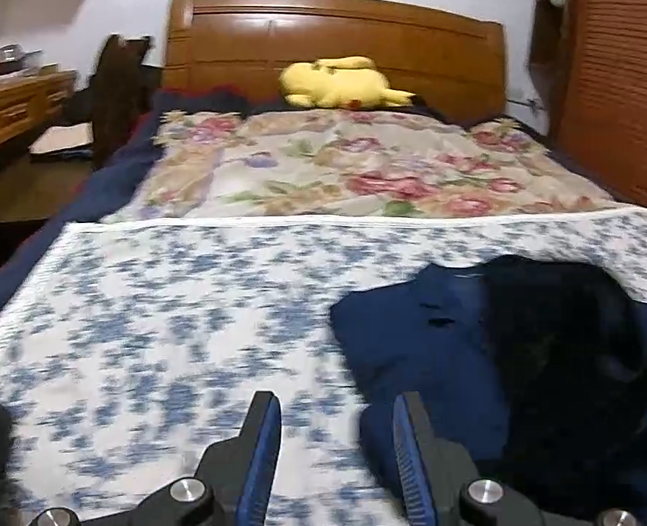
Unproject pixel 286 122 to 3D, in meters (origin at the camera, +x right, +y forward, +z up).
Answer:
(-0.122, 1.441, 0.461)

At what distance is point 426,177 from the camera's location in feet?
3.604

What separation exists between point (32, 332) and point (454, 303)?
0.505 meters

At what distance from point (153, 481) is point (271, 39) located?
1.689 m

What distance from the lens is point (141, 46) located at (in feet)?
4.066

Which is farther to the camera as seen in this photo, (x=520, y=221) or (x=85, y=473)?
(x=520, y=221)

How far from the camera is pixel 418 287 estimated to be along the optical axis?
574 mm

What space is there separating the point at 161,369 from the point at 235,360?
73mm

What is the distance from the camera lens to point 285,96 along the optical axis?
1.597 m

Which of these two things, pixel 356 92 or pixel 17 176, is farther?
pixel 356 92

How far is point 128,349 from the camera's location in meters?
0.435

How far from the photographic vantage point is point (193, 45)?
1.591 m

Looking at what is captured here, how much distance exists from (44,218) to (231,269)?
24.95 inches

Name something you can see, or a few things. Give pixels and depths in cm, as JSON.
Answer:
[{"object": "bedspread", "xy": [174, 362], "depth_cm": 41.9}, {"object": "yellow plush", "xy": [342, 83], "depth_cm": 154.5}]

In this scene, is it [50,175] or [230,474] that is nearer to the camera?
[230,474]

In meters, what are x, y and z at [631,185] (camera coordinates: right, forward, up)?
(0.983, 1.202, 0.272)

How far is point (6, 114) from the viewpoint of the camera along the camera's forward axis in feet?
3.755

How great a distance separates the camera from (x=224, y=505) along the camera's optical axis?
0.240 feet
